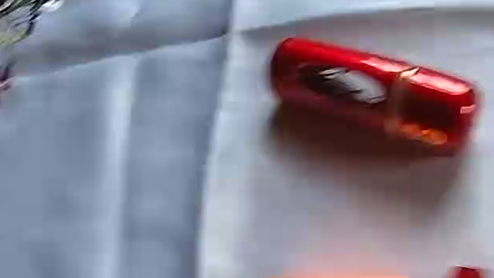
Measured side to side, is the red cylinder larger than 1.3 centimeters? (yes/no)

yes

